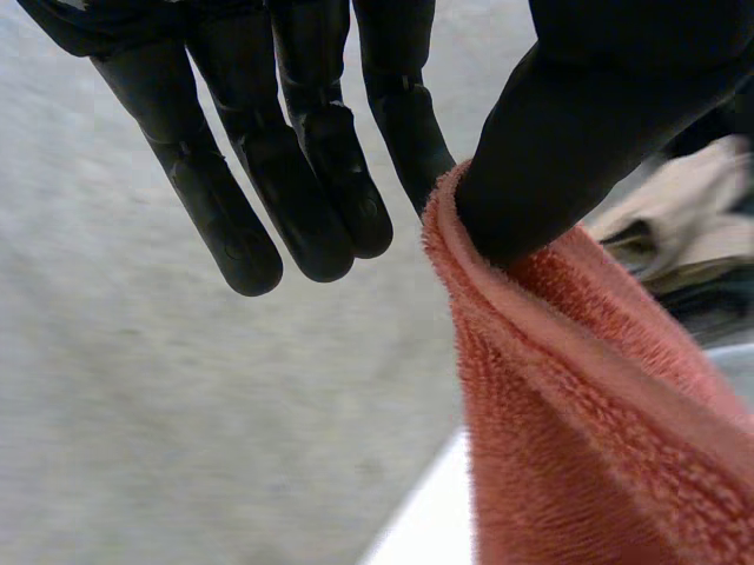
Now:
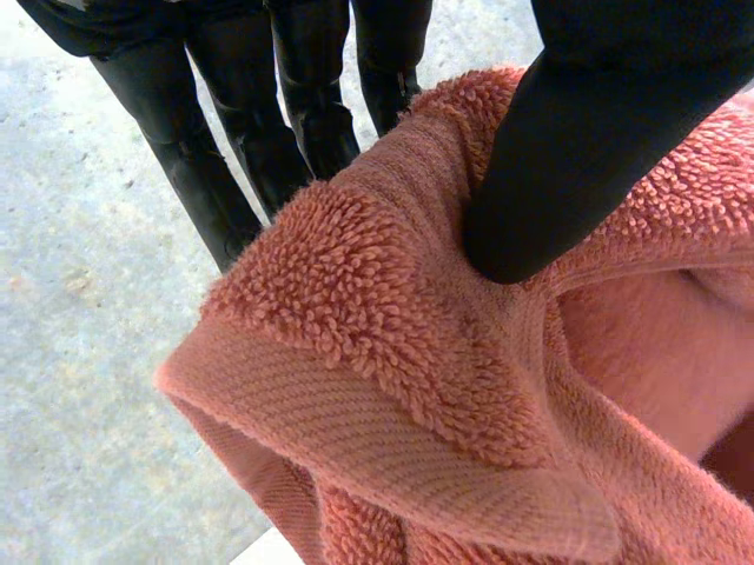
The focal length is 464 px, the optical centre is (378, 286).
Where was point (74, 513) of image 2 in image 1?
out of view
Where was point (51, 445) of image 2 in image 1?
out of view
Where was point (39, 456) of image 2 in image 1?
out of view
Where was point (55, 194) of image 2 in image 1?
out of view
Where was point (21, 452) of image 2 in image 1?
out of view
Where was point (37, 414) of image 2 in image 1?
out of view
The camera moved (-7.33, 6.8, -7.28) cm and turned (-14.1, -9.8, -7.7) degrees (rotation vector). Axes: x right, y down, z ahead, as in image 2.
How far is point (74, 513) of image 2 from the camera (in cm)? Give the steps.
In image 1: out of view, so can't triangulate
Estimated depth ≈ 55.1 cm
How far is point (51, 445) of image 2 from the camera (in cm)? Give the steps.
In image 1: out of view, so can't triangulate
Estimated depth ≈ 54.6 cm
